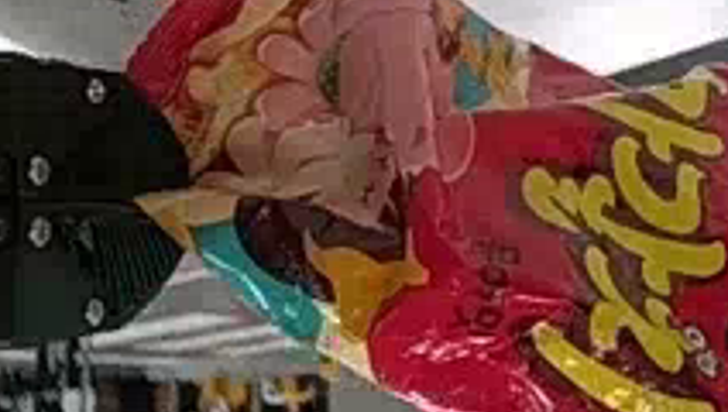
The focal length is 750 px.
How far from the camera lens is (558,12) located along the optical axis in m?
0.44

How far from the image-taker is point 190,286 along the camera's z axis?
508.0 centimetres

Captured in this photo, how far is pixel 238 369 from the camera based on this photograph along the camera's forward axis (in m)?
10.01

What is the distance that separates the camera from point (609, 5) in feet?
1.40

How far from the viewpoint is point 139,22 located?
0.36 metres

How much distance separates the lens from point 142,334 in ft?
23.34
